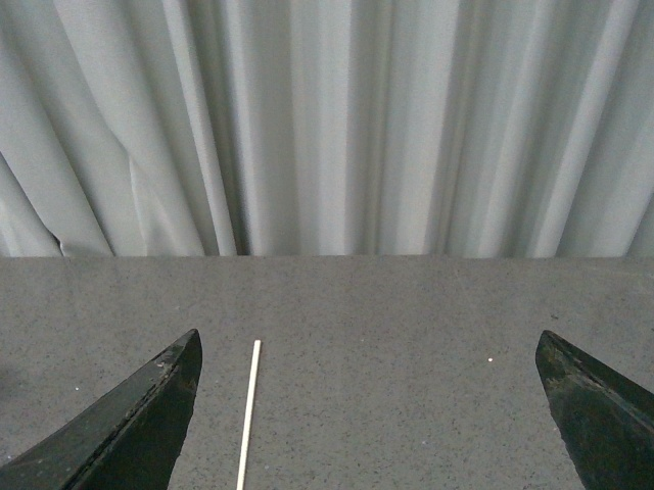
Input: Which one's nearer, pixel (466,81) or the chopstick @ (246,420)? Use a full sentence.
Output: Of pixel (466,81) and the chopstick @ (246,420), the lower depth value goes to the chopstick @ (246,420).
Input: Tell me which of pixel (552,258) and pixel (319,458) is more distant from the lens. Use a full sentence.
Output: Checking pixel (552,258) against pixel (319,458), the farther from the camera turns out to be pixel (552,258).
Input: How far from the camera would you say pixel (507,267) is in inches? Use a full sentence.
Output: The range from the camera to pixel (507,267) is 25.7in.
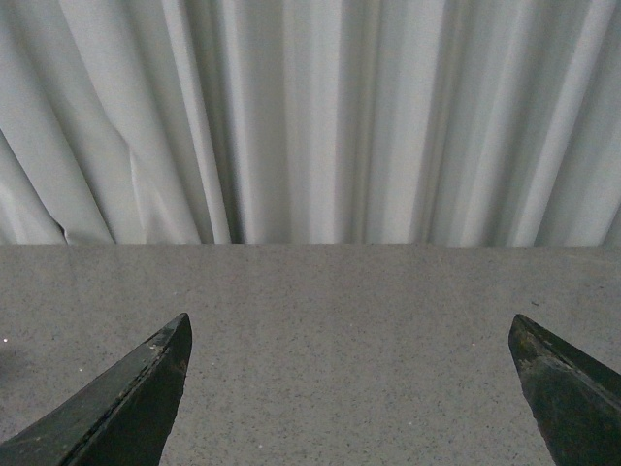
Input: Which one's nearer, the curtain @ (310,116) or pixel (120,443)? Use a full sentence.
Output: Of the curtain @ (310,116) and pixel (120,443), the lower depth value goes to pixel (120,443).
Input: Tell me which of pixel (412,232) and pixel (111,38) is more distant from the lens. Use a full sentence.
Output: Checking pixel (412,232) against pixel (111,38), the farther from the camera turns out to be pixel (412,232).
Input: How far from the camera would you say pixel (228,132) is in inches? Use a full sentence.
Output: The range from the camera to pixel (228,132) is 24.1in.
